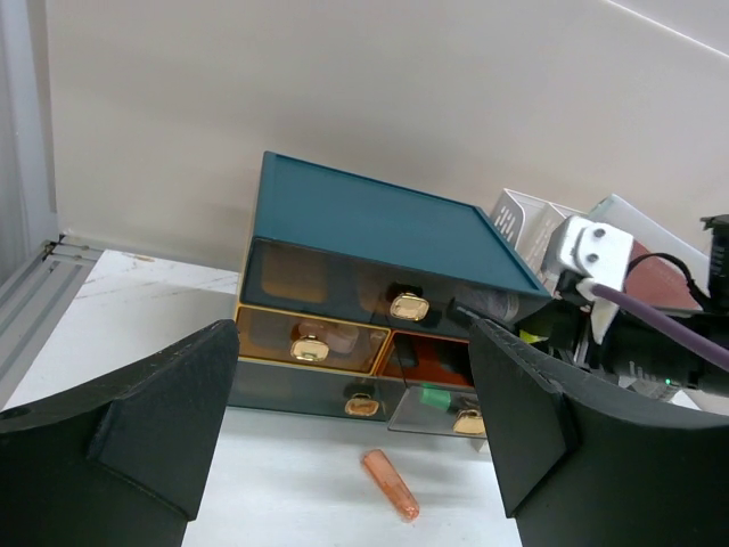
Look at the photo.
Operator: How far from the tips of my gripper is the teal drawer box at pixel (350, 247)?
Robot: 291 millimeters
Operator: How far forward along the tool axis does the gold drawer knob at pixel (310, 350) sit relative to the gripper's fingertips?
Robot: 154 millimeters
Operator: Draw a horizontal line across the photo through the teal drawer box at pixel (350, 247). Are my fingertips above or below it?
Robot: below
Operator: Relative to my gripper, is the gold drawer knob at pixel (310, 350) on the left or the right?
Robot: left
